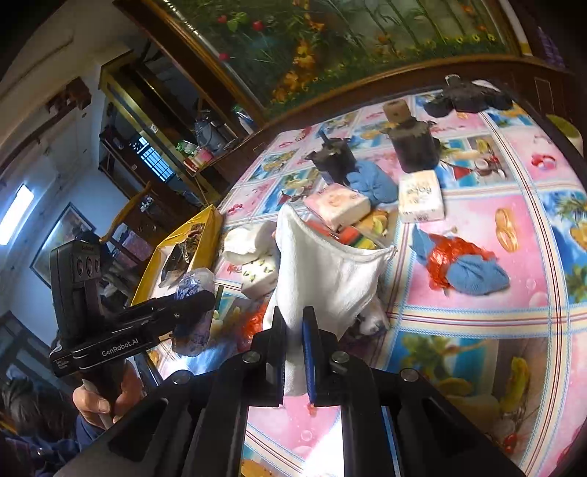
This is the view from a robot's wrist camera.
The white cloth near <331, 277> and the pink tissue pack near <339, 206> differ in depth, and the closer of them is the white cloth.
